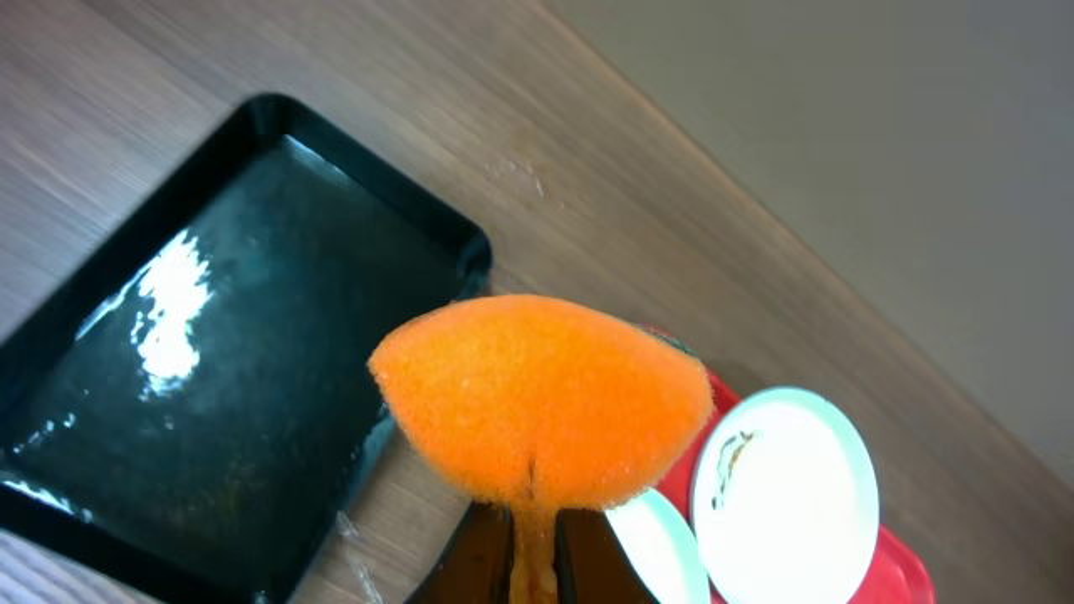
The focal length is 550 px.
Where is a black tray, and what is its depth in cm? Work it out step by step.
Location: (195, 421)
Opposite edges: (87, 564), (355, 142)
Apparent size = √((355 - 87)² + (564 - 142)²) = 500 px
Actual size ≈ 27.7 cm
Distance = focal length · actual size / apparent size = 550 · 27.7 / 500 = 30.5 cm
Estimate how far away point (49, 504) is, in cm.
28.5
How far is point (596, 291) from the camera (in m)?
0.449
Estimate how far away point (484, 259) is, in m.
0.384
